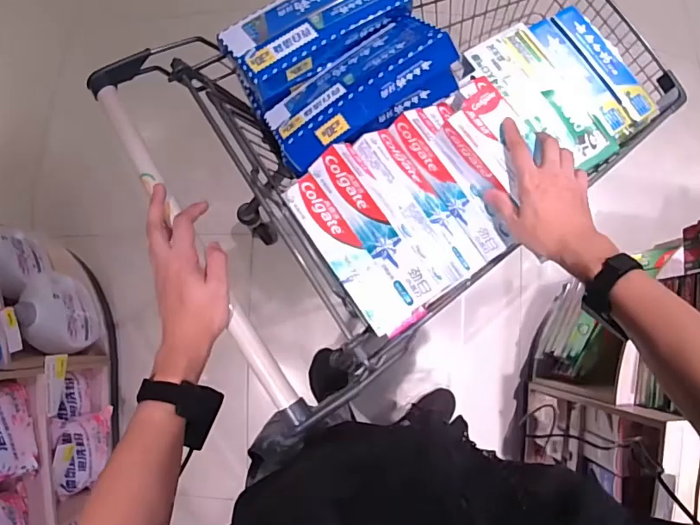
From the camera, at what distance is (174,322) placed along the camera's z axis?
1.680 feet

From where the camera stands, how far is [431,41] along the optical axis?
588mm

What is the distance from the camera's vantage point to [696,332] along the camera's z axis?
37.6 centimetres

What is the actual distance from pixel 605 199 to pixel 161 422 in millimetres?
1661

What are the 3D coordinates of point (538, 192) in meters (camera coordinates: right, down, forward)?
(0.203, -0.080, 0.548)

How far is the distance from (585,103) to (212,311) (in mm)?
653

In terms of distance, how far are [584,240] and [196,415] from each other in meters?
0.436

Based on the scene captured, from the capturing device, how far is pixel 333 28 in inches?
24.98

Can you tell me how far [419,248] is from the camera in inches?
23.08

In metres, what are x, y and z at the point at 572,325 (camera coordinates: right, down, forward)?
(0.574, 0.154, 1.274)

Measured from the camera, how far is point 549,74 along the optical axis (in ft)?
2.555

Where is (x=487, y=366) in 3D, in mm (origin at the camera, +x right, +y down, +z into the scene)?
(412, 307, 1524)

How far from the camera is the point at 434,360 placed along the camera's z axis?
157.0cm

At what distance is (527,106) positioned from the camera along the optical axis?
2.524 ft

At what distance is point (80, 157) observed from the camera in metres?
1.596
